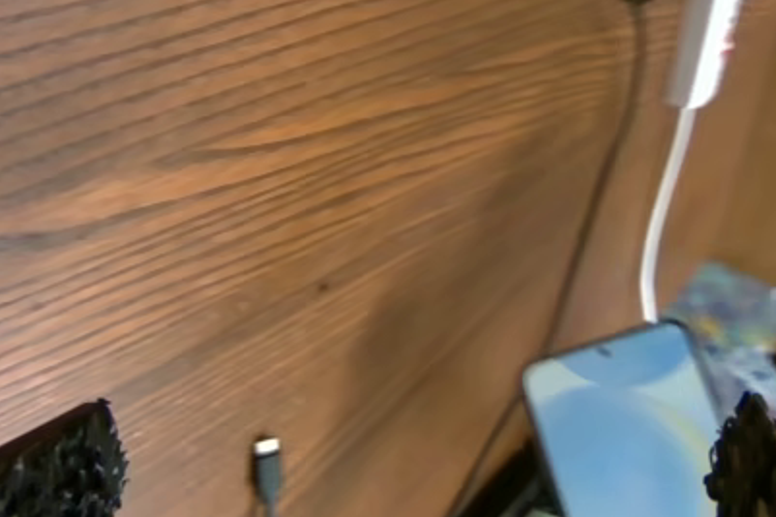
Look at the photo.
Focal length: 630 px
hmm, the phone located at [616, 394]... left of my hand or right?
The answer is right.

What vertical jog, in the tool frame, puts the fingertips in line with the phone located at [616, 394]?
It's 123 millimetres down.

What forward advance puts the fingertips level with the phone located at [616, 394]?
Still 149 millimetres.

